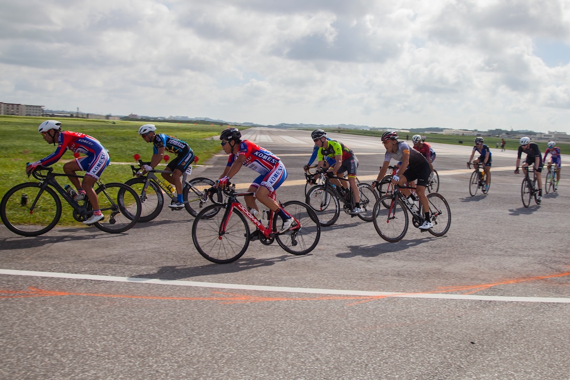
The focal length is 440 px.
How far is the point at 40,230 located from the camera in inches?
283

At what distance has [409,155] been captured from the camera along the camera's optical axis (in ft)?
27.2

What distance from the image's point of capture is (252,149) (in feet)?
21.0

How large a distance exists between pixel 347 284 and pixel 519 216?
7605 mm

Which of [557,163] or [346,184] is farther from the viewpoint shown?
[557,163]

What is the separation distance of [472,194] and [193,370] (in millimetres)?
12941

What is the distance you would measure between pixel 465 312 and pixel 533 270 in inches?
93.2

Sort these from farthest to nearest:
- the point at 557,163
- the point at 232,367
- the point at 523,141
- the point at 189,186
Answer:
1. the point at 557,163
2. the point at 523,141
3. the point at 189,186
4. the point at 232,367

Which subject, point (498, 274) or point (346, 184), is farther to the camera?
point (346, 184)

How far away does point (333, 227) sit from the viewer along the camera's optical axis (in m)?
8.97

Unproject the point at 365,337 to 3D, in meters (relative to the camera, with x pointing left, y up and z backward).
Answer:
(-0.71, -1.30, -3.86)

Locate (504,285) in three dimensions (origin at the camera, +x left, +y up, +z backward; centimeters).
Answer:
(-274, -120, -548)

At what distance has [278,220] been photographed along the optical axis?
6.60m

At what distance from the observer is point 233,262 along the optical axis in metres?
6.22

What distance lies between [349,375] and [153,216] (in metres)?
6.44

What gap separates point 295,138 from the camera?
66875 millimetres

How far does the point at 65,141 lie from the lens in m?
7.25

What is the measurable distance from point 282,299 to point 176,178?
5.31 meters

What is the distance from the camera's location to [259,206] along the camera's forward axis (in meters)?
10.7

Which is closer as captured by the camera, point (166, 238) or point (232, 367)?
point (232, 367)

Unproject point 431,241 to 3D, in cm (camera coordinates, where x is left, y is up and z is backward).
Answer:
(-266, -94, -794)

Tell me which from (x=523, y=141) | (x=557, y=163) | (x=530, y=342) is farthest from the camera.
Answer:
(x=557, y=163)

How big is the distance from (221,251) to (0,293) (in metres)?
2.63
